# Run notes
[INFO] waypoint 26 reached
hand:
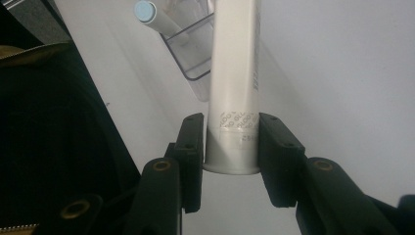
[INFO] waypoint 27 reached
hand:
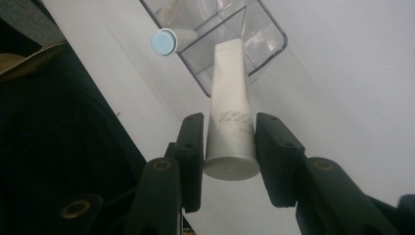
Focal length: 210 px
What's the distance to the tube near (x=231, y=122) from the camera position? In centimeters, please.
9 centimetres.

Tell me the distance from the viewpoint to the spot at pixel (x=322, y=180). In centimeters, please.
6 centimetres.

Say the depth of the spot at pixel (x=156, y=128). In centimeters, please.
24 centimetres.

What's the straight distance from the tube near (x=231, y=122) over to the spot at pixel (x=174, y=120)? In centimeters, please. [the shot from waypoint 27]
15 centimetres.

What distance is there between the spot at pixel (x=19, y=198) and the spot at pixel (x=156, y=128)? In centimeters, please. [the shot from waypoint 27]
14 centimetres.

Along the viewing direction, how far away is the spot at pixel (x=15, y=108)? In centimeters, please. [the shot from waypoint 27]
23 centimetres.

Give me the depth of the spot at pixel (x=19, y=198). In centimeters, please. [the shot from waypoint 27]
19 centimetres.

